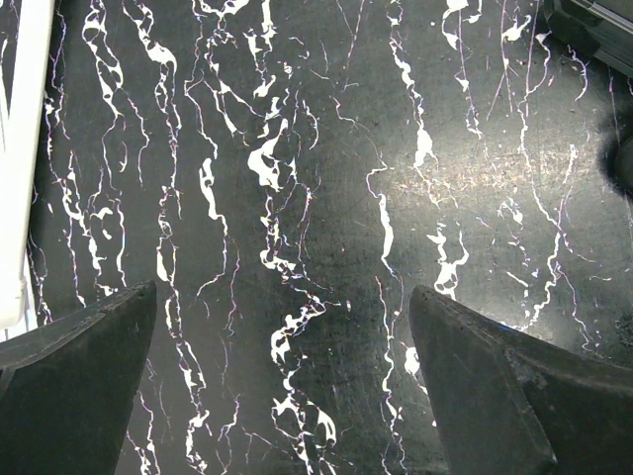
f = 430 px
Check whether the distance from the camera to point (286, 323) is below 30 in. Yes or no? yes
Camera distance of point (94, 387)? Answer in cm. I'd say 10 cm.
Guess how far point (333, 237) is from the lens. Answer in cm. Roughly 34 cm from the viewpoint.
